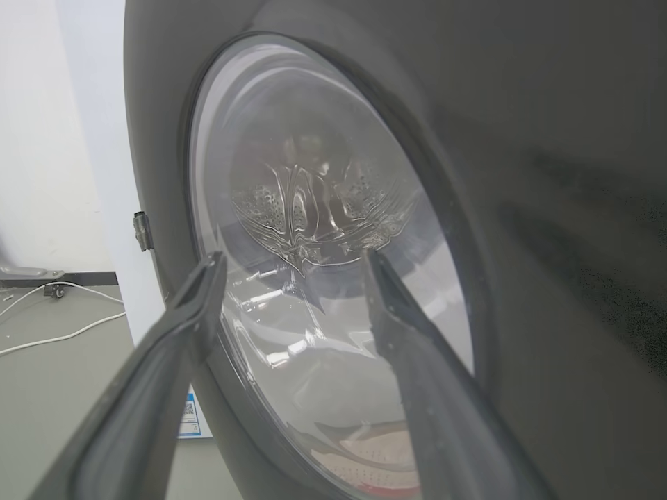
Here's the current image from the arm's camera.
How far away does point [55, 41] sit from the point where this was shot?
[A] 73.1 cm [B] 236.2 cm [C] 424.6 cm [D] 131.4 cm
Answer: [A] 73.1 cm
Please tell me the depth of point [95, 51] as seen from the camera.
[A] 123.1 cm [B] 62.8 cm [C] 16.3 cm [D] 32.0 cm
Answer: [D] 32.0 cm
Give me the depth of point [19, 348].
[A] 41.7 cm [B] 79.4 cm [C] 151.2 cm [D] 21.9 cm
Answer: [B] 79.4 cm
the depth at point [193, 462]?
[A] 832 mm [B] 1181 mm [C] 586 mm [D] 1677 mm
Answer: [C] 586 mm
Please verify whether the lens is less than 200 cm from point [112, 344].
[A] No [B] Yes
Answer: [B] Yes
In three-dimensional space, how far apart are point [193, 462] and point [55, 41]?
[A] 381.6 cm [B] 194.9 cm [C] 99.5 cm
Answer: [C] 99.5 cm
